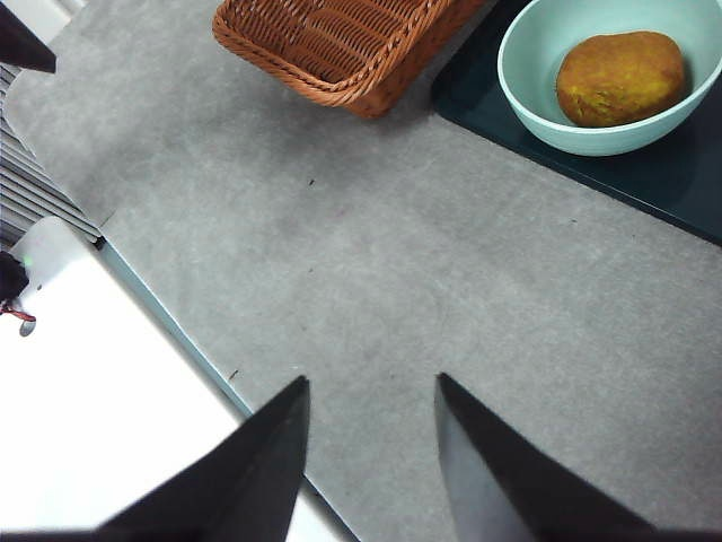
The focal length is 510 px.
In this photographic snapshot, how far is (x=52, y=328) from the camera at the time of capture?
44.0 centimetres

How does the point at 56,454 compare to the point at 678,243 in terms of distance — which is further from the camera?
the point at 56,454

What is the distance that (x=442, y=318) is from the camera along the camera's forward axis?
1.050ft

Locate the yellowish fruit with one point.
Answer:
[621,76]

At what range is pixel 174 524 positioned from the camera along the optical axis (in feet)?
0.221

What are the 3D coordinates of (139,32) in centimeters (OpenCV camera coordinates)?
(-26.2, -27.0, 58.1)

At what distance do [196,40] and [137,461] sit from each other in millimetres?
414

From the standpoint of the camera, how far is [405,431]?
0.302m

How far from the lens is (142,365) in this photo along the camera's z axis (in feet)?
1.282

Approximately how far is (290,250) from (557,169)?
0.196 meters

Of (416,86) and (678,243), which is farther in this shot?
(416,86)

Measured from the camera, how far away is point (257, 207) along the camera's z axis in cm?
41.4

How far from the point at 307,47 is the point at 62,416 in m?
0.365

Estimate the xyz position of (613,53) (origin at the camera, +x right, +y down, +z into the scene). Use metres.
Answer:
(0.140, -0.125, 0.295)

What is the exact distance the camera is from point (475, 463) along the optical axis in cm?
8.7

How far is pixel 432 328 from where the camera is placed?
1.050 ft

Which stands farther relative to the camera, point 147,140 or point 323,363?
point 147,140

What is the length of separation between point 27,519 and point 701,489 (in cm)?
43.6
